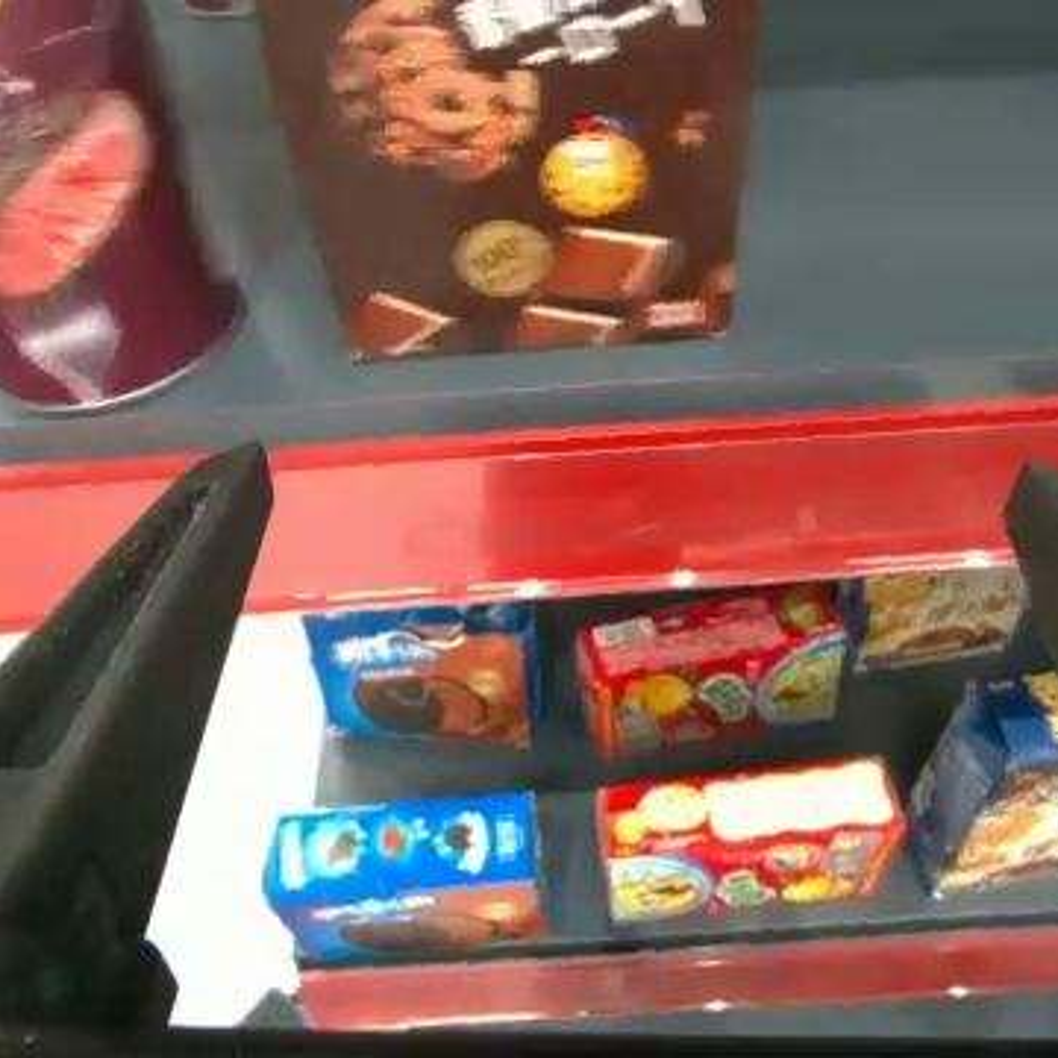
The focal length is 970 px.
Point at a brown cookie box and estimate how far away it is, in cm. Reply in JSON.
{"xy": [518, 163], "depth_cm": 18.2}
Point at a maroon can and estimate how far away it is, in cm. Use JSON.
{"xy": [48, 207], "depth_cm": 18.5}
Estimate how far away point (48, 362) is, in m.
0.206
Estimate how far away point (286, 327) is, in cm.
22.9
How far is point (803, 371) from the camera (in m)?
0.206
